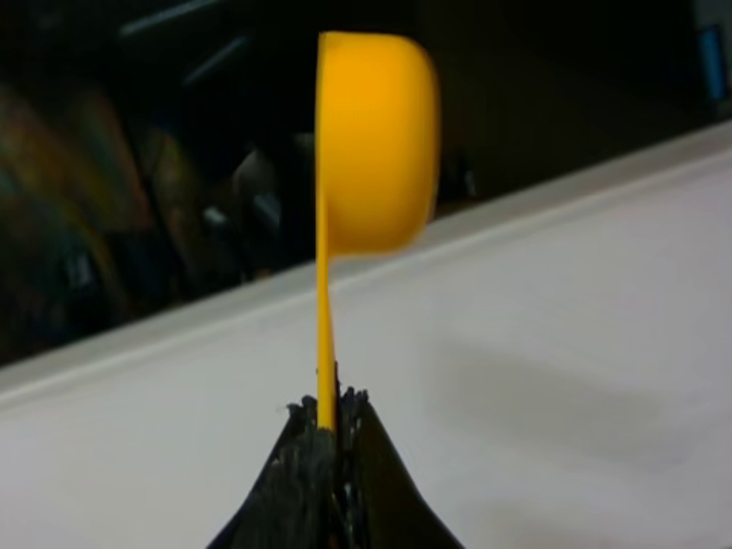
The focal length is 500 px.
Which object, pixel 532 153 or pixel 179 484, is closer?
pixel 179 484

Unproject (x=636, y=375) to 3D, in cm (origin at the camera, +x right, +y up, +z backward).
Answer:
(24.8, -9.4, -47.8)

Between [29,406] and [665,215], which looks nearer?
[29,406]

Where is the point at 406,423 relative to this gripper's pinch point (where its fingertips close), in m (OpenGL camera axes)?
(0.044, -0.101, -0.360)

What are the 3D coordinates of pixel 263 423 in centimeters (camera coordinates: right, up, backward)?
(-9.2, -13.2, -43.5)

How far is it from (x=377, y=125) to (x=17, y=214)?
0.865 metres

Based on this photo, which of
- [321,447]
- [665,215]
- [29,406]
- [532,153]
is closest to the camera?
[321,447]

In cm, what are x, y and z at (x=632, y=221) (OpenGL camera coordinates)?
(23.5, 4.7, -45.9)

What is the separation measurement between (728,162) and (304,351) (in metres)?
0.409

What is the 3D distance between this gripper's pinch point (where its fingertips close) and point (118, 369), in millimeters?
385

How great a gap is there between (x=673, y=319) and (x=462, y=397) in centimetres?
20.6

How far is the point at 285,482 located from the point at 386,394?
387 mm

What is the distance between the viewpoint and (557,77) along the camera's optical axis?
0.669 metres

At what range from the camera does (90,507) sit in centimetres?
42.5

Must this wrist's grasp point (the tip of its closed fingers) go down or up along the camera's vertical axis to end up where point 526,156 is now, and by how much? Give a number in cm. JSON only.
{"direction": "up", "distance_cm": 19.3}

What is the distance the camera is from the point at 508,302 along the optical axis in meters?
0.454

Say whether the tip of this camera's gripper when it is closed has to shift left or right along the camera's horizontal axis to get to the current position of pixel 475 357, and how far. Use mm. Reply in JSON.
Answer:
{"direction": "right", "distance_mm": 106}

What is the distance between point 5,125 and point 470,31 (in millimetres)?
716

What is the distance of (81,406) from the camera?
41.3 centimetres

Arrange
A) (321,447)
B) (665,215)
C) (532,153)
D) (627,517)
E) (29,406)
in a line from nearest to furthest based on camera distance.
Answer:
(321,447)
(29,406)
(665,215)
(627,517)
(532,153)

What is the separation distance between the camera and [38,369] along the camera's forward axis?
1.407 feet

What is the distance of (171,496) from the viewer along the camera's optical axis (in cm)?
43.2

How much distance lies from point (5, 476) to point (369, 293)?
0.364 m

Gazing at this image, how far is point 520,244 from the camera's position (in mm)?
452

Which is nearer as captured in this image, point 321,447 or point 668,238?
point 321,447

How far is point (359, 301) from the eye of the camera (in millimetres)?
439

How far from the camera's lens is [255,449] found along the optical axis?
1.434 feet
